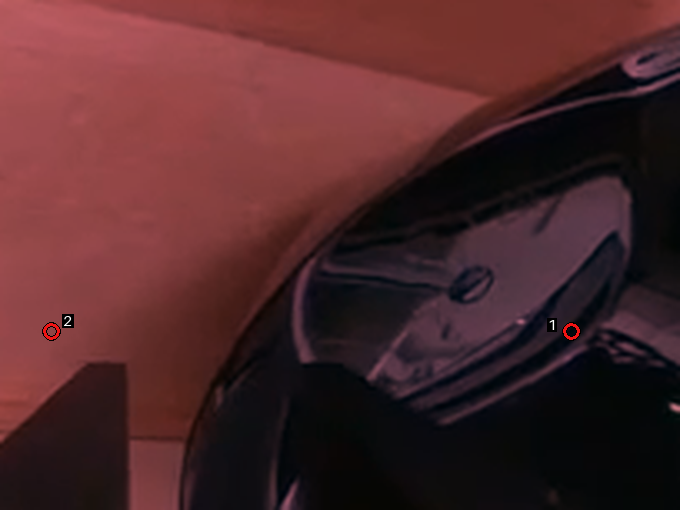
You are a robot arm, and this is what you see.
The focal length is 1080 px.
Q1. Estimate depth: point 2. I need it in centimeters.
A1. About 12cm.

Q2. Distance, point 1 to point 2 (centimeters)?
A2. About 6cm.

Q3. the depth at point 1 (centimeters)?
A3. About 13cm.

